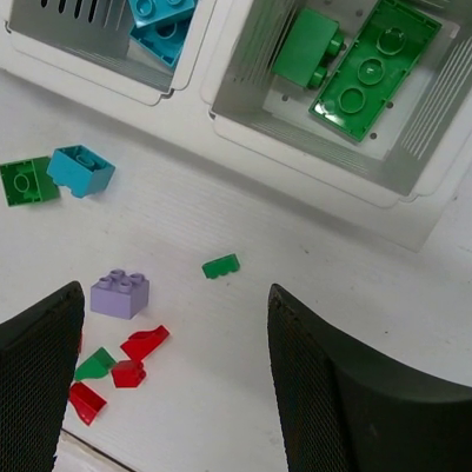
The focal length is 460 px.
Left/right direction to push the white slotted plastic bin at (223, 108) to the green brick at (396, 34): right.
Along the camera's depth axis, the small red plastic brick at (139, 346) relative to the green brick at (396, 34) is farther.
To reach the horizontal middle of the picture, the small red plastic brick at (139, 346) must slide right.
Distance to the camera of the small red plastic brick at (139, 346), compared with the white slotted plastic bin at (223, 108): farther.
Vertical direction of the green brick at (396, 34) from the small red plastic brick at (139, 346) in the frame: up
The answer for where the white slotted plastic bin at (223, 108) is vertically in the image relative to the green brick at (396, 34) is down.
